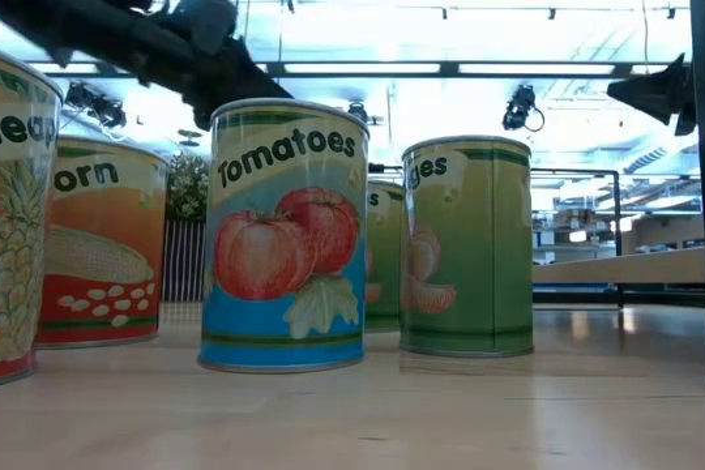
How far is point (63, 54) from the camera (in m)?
0.390
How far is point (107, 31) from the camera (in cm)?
38.2
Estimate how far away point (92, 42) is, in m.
0.384
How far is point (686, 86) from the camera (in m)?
0.382
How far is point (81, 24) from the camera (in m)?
0.375
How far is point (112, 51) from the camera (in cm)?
39.1
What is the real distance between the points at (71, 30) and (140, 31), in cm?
5.5
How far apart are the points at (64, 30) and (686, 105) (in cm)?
57.6
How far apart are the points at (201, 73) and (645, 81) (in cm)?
45.3
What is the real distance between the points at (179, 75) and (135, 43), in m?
0.042
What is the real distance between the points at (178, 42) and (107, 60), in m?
0.068
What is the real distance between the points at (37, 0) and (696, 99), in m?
0.597
